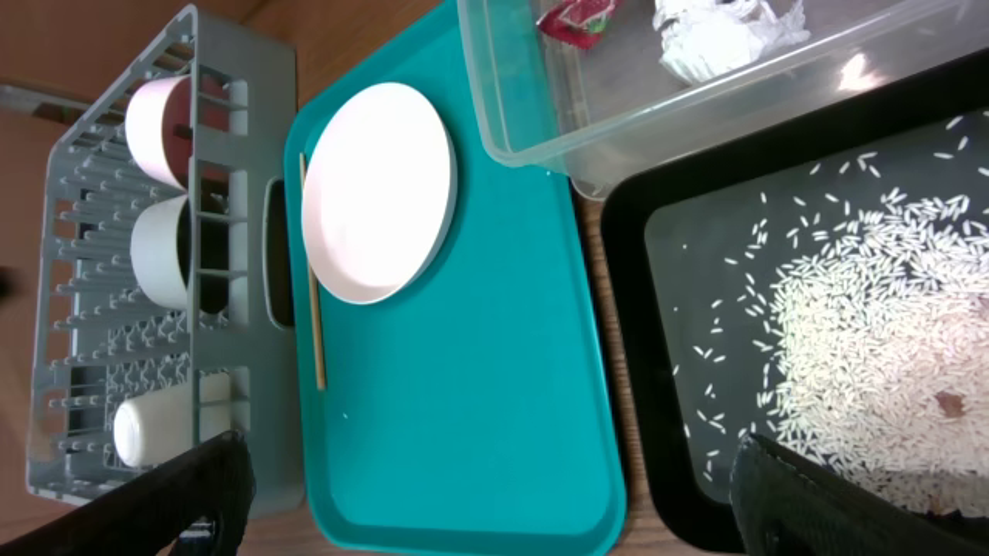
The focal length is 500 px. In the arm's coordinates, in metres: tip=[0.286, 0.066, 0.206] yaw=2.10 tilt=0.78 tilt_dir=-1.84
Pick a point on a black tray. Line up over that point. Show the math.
Black tray: pixel (943, 93)
Spot straight below the gripper: (717, 375)
Error right in the image ≈ 0.096 m
Error up in the image ≈ 0.121 m
Image right, in the arm's axes = (cos(yaw), sin(yaw)) = (cos(2.10), sin(2.10)) = (-0.505, 0.863)
Image up, in the arm's axes = (-sin(yaw), cos(yaw)) = (-0.863, -0.505)
Move = error right × image right + error up × image up = 0.096 × (-0.505, 0.863) + 0.121 × (-0.863, -0.505) = (-0.153, 0.022) m
New position = tip + move = (0.286, 0.066) + (-0.153, 0.022) = (0.133, 0.088) m
Distance to move = √((-0.153)² + 0.022²) = 0.155 m
Already lined up (within 0.02 m)? 0.155 ≥ 0.02, so no
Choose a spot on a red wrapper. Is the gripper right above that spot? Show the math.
Red wrapper: pixel (561, 25)
Spot straight below the gripper: (717, 375)
Error right in the image ≈ -0.072 m
Error up in the image ≈ 0.206 m
Image right, in the arm's axes = (cos(yaw), sin(yaw)) = (cos(2.10), sin(2.10)) = (-0.505, 0.863)
Image up, in the arm's axes = (-sin(yaw), cos(yaw)) = (-0.863, -0.505)
Move = error right × image right + error up × image up = -0.072 × (-0.505, 0.863) + 0.206 × (-0.863, -0.505) = (-0.141, -0.166) m
New position = tip + move = (0.286, 0.066) + (-0.141, -0.166) = (0.145, -0.100) m
Distance to move = √((-0.141)² + (-0.166)²) = 0.218 m
Lined up (within 0.02 m)? 0.218 ≥ 0.02, so no
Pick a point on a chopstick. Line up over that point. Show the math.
Chopstick: pixel (314, 284)
Spot straight below the gripper: (717, 375)
Error right in the image ≈ -0.358 m
Error up in the image ≈ 0.065 m
Image right, in the arm's axes = (cos(yaw), sin(yaw)) = (cos(2.10), sin(2.10)) = (-0.505, 0.863)
Image up, in the arm's axes = (-sin(yaw), cos(yaw)) = (-0.863, -0.505)
Move = error right × image right + error up × image up = -0.358 × (-0.505, 0.863) + 0.065 × (-0.863, -0.505) = (0.125, -0.342) m
New position = tip + move = (0.286, 0.066) + (0.125, -0.342) = (0.411, -0.276) m
Distance to move = √(0.125² + (-0.342)²) = 0.364 m
Already lined up (within 0.02 m)? 0.364 ≥ 0.02, so no
